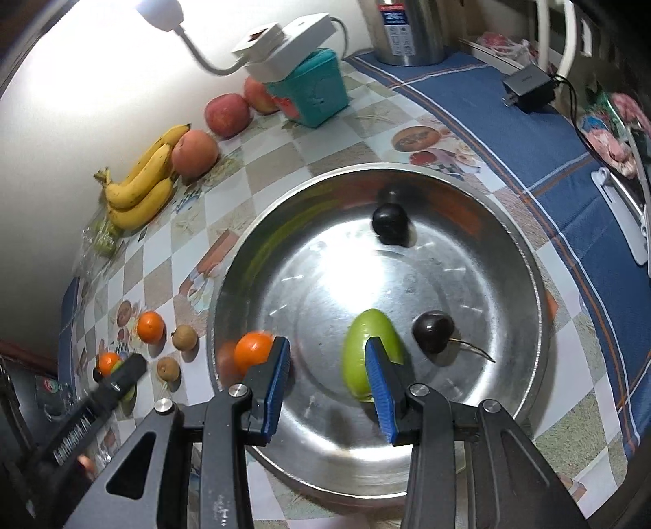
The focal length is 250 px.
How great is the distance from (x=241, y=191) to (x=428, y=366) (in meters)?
0.253

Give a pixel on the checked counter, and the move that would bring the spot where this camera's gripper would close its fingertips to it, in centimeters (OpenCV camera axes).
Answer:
(261, 163), offset (-7.7, -17.6, 14.0)

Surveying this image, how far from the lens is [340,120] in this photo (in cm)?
25.6

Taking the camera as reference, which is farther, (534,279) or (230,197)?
(230,197)

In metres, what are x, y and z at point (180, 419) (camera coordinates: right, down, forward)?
(-0.048, 0.047, 0.064)

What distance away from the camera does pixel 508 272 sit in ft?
0.428

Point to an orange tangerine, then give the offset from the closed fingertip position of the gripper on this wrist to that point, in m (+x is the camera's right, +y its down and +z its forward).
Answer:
(252, 352), offset (-0.049, 0.012, 0.028)

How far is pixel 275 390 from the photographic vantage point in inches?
3.28

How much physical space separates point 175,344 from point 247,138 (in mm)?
288

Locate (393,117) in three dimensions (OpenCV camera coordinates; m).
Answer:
(0.078, -0.183, 0.231)

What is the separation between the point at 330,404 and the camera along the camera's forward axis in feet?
0.525

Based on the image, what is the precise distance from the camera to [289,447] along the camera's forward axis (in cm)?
14.2

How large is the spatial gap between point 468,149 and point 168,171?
0.408 meters

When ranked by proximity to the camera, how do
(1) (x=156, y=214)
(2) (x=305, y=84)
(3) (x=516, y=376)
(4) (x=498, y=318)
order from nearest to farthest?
(3) (x=516, y=376) → (4) (x=498, y=318) → (2) (x=305, y=84) → (1) (x=156, y=214)

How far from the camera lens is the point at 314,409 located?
0.531 feet

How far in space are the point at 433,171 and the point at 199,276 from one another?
0.789 ft

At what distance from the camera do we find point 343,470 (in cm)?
12.7

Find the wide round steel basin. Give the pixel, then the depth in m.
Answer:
(525, 261), 0.116 m

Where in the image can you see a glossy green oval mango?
[362, 346]

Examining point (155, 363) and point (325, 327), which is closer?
point (325, 327)

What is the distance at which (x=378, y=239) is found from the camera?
19.0 centimetres
